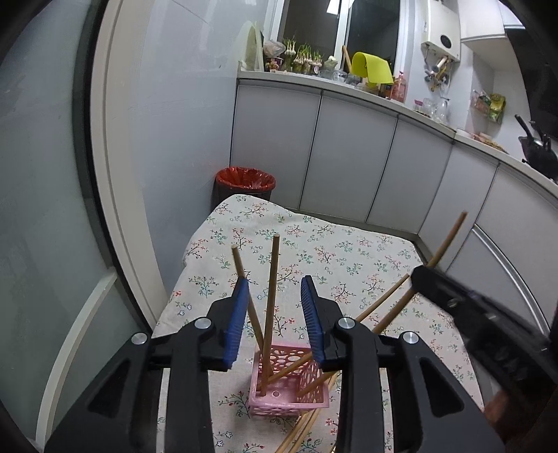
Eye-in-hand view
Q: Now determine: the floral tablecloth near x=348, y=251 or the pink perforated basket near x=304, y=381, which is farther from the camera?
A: The floral tablecloth is farther.
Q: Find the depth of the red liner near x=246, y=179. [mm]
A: The depth is 982 mm.
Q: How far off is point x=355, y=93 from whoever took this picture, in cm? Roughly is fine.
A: Roughly 79 cm from the viewpoint.
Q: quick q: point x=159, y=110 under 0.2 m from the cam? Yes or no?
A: No.
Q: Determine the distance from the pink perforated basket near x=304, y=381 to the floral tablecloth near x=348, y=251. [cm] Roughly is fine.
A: I'd say 36 cm.
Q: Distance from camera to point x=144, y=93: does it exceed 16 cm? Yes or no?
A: Yes.
